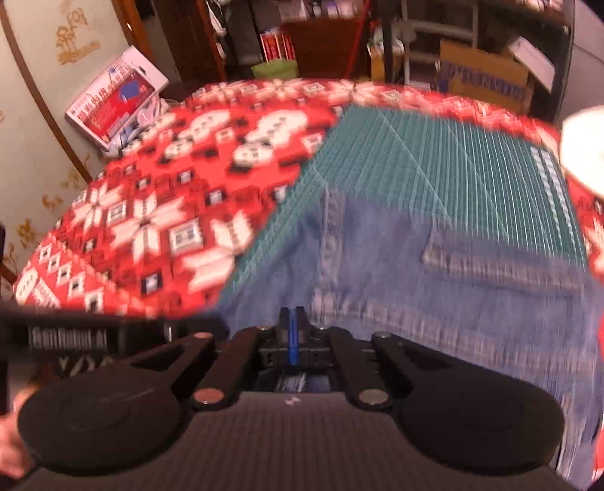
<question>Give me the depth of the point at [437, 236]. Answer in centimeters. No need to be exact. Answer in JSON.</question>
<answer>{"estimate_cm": 16}</answer>
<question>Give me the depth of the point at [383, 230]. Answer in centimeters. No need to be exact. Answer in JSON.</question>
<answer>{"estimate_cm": 17}</answer>
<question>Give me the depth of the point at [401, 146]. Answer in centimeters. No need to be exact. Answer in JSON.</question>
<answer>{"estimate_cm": 27}</answer>
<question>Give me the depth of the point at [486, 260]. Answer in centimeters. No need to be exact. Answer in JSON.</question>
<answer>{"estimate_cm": 14}</answer>
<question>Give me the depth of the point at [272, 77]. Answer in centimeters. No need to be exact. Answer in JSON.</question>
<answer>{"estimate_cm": 136}</answer>
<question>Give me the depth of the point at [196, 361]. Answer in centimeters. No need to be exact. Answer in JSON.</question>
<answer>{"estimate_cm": 7}</answer>
